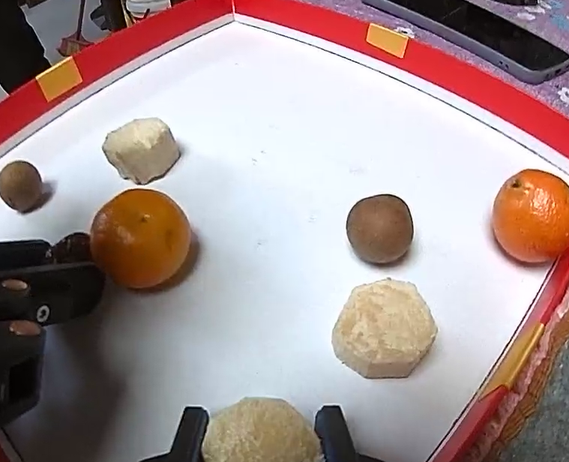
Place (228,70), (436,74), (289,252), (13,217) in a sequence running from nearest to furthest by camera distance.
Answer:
(289,252)
(13,217)
(436,74)
(228,70)

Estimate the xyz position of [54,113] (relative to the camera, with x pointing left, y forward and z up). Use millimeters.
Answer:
(128, 233, 71)

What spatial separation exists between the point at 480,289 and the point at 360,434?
0.07 meters

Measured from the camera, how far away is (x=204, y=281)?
15.4 cm

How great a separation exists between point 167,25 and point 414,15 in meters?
0.17

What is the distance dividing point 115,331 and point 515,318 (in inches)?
5.34

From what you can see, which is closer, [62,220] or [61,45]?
[62,220]

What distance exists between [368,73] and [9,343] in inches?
8.77

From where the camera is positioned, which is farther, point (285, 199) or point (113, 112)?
point (113, 112)

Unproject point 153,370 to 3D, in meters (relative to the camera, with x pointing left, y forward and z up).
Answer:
(0.040, 0.133, -0.042)

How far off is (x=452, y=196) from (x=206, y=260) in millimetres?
101

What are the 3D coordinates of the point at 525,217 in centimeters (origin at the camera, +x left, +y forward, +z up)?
(-8.2, 14.3, 0.7)

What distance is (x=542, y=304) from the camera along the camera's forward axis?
5.11 inches

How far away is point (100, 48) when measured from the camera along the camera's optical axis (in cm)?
23.9

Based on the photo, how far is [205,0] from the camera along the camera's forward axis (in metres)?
0.28

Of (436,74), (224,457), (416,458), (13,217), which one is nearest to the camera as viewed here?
(224,457)

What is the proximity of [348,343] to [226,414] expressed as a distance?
0.04 meters

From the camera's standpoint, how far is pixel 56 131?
0.739ft

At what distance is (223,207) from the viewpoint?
0.18 m

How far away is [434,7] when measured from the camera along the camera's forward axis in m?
0.32

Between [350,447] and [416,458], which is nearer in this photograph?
[350,447]

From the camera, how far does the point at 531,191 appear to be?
5.58 inches

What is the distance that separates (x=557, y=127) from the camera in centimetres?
18.9
